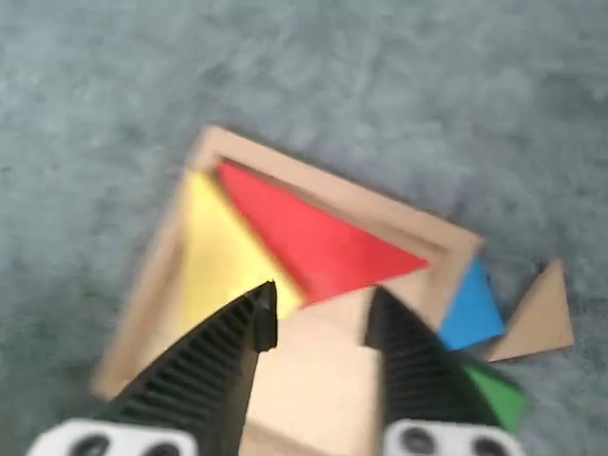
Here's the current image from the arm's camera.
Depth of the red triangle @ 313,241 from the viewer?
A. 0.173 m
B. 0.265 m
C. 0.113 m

A

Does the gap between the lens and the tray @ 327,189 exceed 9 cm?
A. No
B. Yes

B

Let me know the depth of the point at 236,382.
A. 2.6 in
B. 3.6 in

B

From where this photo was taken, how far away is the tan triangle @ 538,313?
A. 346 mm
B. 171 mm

B

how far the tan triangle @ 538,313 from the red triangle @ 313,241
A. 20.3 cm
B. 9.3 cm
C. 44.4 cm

B

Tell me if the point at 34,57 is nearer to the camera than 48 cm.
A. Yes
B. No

A

